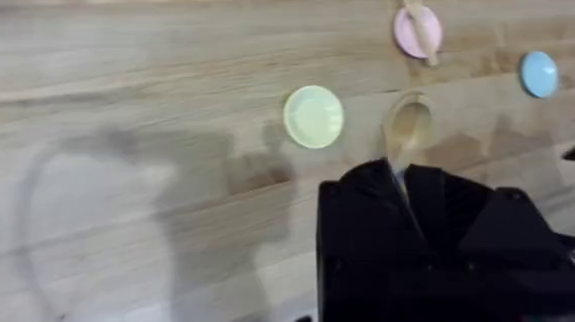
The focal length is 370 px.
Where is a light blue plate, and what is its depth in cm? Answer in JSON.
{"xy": [539, 72], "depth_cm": 63.5}
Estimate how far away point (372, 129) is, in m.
0.508
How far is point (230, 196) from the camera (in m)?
0.427
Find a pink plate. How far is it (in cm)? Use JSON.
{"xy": [403, 28], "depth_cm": 53.2}
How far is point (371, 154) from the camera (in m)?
0.503
